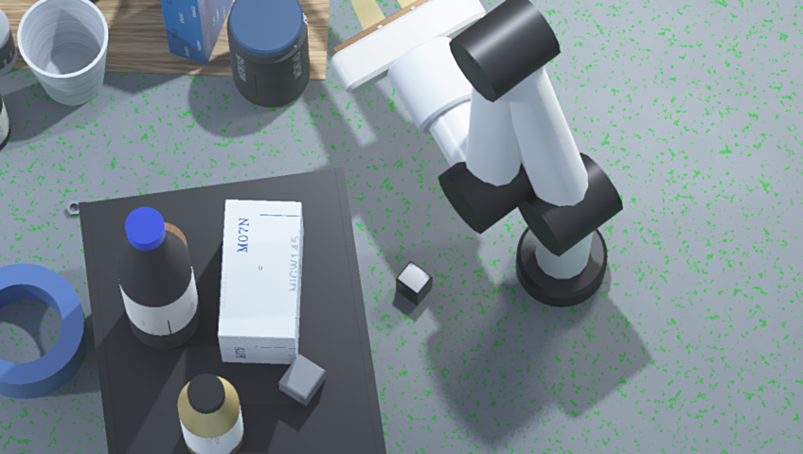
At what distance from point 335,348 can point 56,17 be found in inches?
20.11

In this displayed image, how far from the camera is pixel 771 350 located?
3.031 meters

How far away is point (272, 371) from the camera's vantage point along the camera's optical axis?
2739 mm

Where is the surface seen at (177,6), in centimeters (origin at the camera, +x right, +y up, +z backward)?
(-20.5, 20.3, -300.1)

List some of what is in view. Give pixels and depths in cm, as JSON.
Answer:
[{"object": "box", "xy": [260, 282], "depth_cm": 268.7}, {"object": "block", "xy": [302, 379], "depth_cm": 271.3}]

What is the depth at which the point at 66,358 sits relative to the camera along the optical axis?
9.766 ft

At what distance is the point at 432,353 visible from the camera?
3029 mm

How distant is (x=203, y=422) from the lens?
2.621 meters

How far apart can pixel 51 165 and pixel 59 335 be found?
6.60 inches

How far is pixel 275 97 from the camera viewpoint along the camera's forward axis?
3.077 metres

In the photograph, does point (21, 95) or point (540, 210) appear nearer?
point (540, 210)

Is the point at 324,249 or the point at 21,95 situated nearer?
the point at 324,249

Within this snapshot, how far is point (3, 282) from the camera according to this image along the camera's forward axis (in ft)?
9.845

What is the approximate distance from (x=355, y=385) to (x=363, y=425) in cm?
3.5

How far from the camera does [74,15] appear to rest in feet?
10.045

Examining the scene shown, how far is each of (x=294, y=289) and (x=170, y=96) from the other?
18.91 inches

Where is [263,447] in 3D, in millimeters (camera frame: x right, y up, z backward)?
(-114, -183, -2718)

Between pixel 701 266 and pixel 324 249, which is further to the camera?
pixel 701 266
